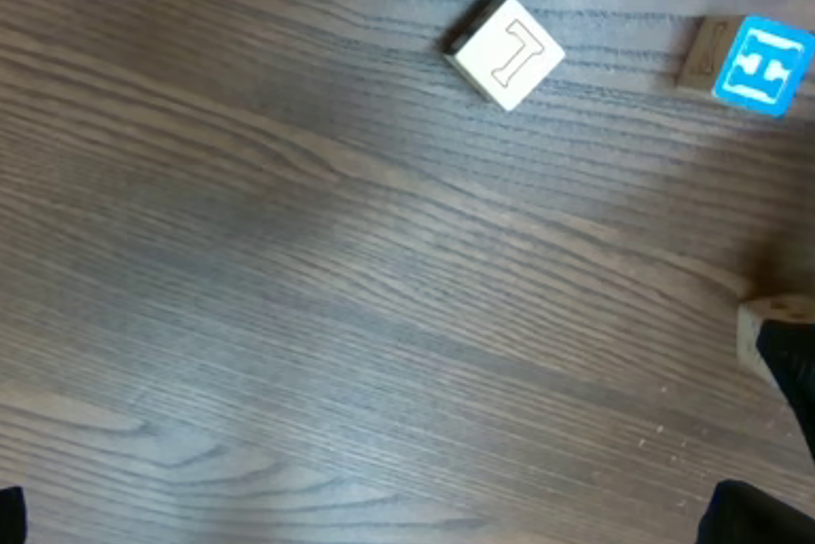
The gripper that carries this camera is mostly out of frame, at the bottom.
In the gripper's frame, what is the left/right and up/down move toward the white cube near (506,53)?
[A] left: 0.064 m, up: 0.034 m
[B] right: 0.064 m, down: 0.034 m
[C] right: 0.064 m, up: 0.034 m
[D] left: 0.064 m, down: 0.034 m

[C]

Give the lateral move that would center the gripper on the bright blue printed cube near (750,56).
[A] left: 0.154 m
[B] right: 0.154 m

[B]

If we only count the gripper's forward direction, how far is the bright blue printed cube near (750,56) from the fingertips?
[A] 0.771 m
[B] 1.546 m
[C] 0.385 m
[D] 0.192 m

[D]

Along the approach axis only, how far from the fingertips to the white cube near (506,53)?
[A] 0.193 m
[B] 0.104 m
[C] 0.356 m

[A]

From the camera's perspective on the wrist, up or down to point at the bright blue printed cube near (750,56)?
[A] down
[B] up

[B]

